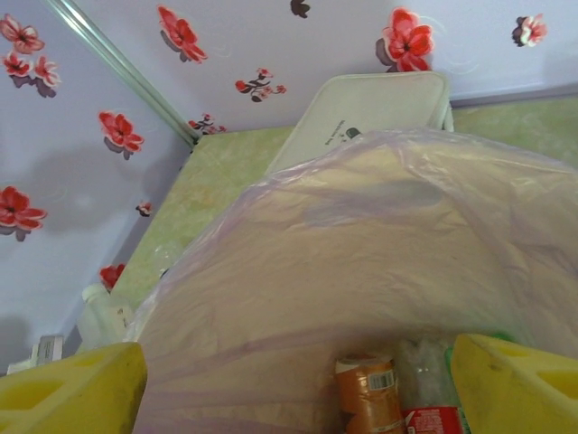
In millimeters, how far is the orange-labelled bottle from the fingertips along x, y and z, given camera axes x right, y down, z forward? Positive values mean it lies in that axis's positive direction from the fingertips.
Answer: (68, 122, 222)
